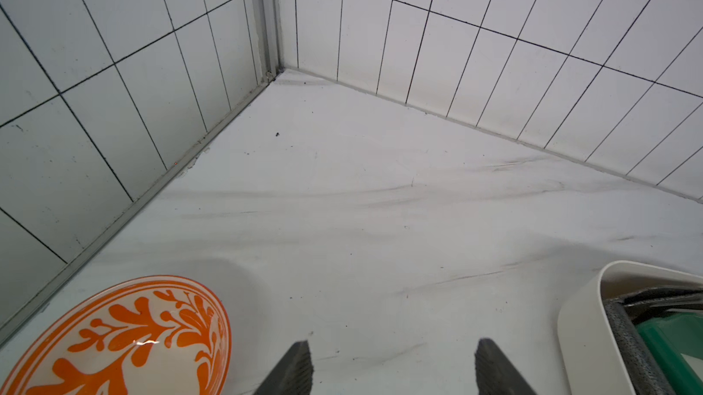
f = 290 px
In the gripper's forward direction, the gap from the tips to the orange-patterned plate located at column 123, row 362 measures 0.066 metres.
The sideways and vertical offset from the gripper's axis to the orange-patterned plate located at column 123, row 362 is 0.179 metres left and 0.103 metres down.
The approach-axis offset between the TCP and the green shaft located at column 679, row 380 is 0.080 metres.
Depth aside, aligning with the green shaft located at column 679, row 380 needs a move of 0.240 metres right and 0.148 metres down.
